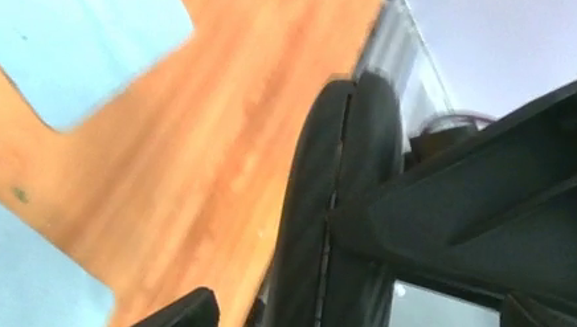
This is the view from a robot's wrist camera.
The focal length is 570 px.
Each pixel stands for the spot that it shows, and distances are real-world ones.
> From pixel (270, 102), how far is pixel (515, 325)?
33.2 cm
> From pixel (267, 203), how far is pixel (168, 188)?
9.1 cm
> From pixel (527, 216), how far is pixel (305, 62)?
36.3 cm
> Pixel (267, 203): more than 30 cm from the lens or not?
yep
> Identify the one closer to the camera: pixel (527, 216) or pixel (305, 62).
pixel (527, 216)
